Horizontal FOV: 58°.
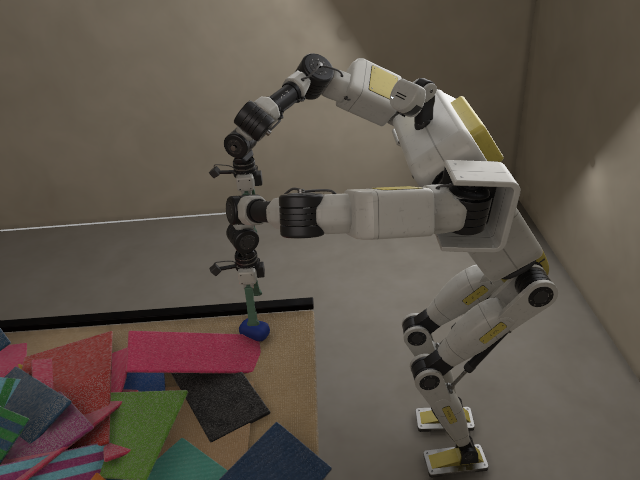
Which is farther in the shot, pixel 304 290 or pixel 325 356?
pixel 304 290

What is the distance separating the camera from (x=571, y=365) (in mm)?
2547

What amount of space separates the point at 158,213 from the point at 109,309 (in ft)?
3.204

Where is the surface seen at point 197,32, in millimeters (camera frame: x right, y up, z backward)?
(-700, 1186, -3299)

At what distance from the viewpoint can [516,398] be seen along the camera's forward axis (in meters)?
2.415

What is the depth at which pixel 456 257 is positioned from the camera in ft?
10.825

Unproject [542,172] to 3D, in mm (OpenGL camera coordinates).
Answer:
(1291, 392, -3350)

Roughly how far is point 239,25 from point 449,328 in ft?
6.672

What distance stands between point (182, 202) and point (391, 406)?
2.131 meters

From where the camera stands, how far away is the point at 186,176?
378.4cm

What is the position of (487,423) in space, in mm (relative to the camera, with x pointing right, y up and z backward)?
(673, -737, -2319)

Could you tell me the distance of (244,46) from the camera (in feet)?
10.983

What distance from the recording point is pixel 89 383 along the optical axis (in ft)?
5.104

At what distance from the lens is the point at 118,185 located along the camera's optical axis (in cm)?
380.5

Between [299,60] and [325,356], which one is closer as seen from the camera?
[325,356]

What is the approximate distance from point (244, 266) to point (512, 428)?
1373 millimetres

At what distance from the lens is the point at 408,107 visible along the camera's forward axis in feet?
4.766

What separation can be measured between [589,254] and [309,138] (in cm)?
177.1

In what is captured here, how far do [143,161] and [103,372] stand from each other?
7.761 ft

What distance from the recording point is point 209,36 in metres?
3.312

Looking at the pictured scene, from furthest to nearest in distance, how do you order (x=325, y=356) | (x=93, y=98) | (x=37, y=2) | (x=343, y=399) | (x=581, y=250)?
(x=93, y=98) → (x=37, y=2) → (x=581, y=250) → (x=325, y=356) → (x=343, y=399)

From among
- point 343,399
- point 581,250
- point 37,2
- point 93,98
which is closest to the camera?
point 343,399

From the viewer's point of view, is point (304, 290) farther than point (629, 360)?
Yes
